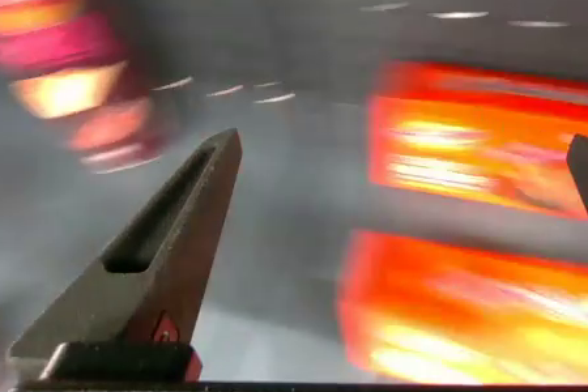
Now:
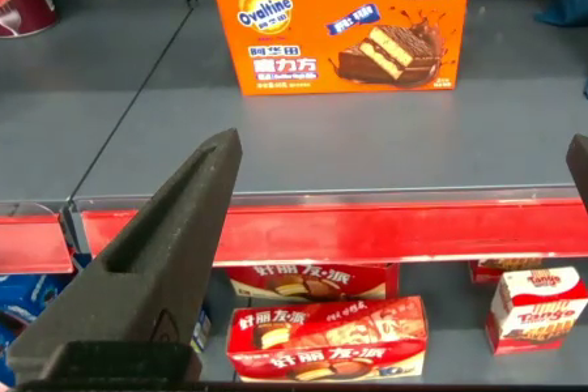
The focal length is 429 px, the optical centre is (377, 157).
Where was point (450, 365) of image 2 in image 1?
out of view
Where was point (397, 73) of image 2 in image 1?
out of view
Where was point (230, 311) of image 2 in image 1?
out of view
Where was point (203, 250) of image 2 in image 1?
on the gripper
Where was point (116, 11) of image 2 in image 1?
hidden
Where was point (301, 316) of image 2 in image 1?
out of view
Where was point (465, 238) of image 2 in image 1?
out of view
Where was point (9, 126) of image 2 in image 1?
hidden
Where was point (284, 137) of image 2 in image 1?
out of view
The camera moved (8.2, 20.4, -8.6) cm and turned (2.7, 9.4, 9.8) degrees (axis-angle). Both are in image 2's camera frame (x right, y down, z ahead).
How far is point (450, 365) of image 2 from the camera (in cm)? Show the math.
Same point in image 1: out of view, so can't triangulate
Estimated depth ≈ 56.4 cm
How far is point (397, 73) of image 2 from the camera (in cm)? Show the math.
Same point in image 1: out of view, so can't triangulate
Estimated depth ≈ 32.8 cm
